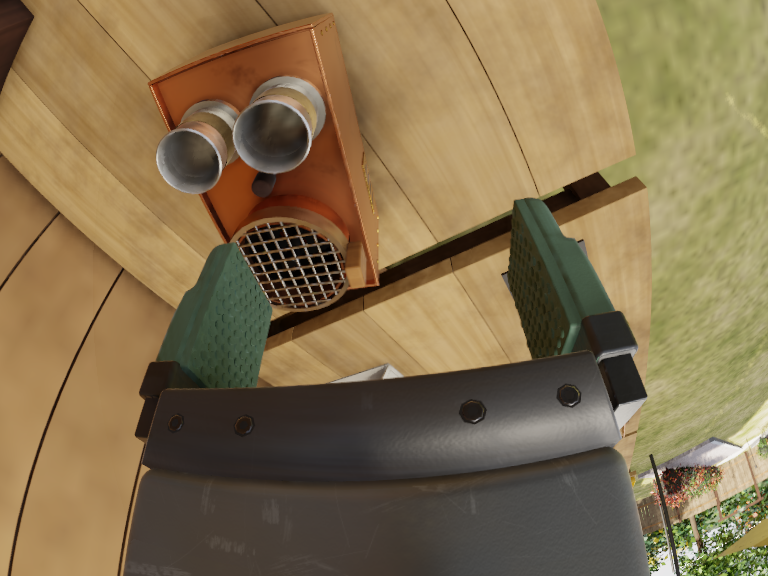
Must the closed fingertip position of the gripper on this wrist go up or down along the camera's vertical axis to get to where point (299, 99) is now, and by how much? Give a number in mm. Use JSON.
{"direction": "up", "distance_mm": 107}

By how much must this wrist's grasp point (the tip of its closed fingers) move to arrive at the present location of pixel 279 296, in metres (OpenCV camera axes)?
(-0.091, 0.017, 0.191)

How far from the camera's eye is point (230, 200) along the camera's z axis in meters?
0.292

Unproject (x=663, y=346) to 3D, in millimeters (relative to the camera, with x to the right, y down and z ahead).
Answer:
(2060, 431, 2172)

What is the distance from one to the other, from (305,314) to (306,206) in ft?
1.353

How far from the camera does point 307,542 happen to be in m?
0.048

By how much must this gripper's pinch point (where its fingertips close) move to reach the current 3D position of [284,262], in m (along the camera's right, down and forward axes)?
(-0.078, -0.011, 0.161)

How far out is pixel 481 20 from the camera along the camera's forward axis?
0.276 meters

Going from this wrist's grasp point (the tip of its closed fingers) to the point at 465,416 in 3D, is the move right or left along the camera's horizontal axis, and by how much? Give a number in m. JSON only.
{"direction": "right", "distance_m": 0.016}

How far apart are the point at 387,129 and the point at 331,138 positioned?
12.7 centimetres

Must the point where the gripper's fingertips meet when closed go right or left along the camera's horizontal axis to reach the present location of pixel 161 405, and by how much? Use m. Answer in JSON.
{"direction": "left", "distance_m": 0.048}

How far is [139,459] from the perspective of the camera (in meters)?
0.416

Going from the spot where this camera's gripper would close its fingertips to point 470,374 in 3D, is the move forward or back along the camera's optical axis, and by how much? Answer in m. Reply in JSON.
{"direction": "back", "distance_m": 0.065}

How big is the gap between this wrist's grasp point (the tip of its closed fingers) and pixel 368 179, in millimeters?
255

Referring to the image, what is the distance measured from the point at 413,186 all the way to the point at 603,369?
371 mm

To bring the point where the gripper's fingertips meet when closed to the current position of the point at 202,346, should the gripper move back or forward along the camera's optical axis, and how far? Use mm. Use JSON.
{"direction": "back", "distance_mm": 35}

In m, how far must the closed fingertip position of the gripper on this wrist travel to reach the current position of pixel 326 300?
0.200

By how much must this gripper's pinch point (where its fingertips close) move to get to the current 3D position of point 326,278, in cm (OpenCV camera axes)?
(-5.0, 0.1, 20.6)

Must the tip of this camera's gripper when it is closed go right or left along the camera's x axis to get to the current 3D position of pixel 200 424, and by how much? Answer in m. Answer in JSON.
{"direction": "left", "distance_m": 0.036}

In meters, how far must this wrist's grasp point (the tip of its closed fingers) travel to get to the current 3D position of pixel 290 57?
0.175
